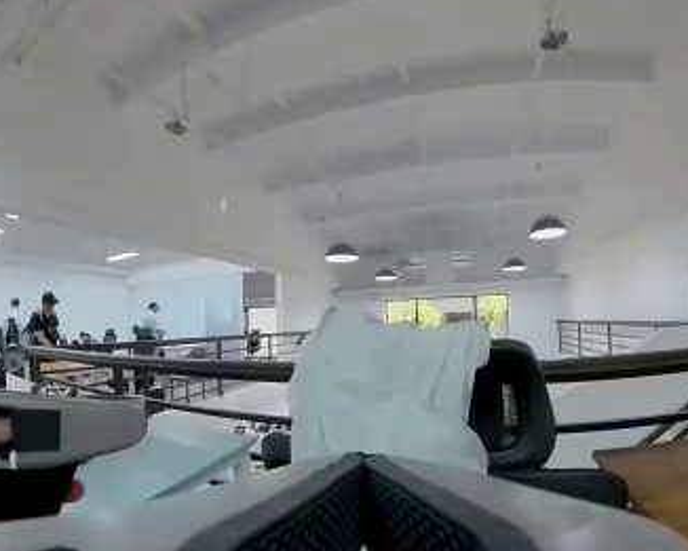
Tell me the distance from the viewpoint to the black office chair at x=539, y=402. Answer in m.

0.3m from the camera.

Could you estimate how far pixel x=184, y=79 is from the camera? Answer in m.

About 3.0m from the camera.

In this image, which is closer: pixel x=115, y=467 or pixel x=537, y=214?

That would be pixel x=115, y=467.

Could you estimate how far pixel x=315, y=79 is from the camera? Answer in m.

Around 3.2m.

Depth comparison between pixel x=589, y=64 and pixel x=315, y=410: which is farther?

That's pixel x=589, y=64.

